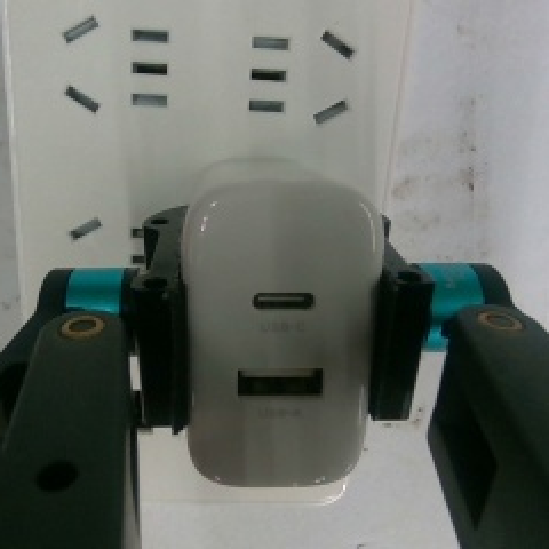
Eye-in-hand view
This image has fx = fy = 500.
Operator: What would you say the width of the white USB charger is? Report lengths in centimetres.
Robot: 3
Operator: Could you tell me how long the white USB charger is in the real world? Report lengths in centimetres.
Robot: 6
